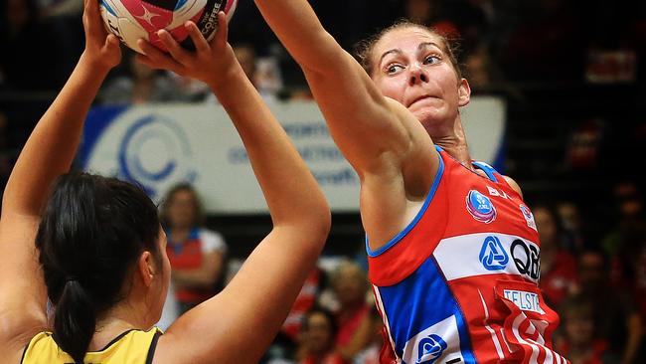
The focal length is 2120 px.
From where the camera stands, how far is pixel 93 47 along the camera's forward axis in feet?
16.3

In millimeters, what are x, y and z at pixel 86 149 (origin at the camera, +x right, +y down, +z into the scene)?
(-1780, -244, 15953)

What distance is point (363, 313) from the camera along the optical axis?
1466 centimetres

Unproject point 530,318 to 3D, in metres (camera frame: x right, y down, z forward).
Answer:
(0.58, 0.38, 5.89)

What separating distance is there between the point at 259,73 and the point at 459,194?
1143cm

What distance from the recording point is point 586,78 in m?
18.4

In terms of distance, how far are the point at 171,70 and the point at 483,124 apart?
11339mm

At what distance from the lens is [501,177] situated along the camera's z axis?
674 cm

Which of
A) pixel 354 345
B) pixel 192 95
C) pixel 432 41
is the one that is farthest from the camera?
pixel 192 95

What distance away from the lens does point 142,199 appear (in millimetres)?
4680

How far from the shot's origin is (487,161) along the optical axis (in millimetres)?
15648

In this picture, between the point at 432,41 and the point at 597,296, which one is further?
the point at 597,296

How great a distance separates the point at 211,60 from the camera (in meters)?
4.50

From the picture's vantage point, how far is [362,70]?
5.54m

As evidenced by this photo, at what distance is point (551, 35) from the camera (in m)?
18.3

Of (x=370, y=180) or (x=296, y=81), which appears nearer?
(x=370, y=180)

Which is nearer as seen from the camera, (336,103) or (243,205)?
(336,103)

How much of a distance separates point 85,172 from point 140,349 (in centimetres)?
50

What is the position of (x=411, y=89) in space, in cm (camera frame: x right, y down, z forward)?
(27, -29, 651)

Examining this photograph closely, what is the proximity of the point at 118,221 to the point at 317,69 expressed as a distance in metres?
0.93

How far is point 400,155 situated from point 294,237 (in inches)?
42.5

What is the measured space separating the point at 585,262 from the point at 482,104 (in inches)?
58.4

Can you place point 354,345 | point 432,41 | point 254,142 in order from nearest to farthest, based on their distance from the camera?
point 254,142 < point 432,41 < point 354,345
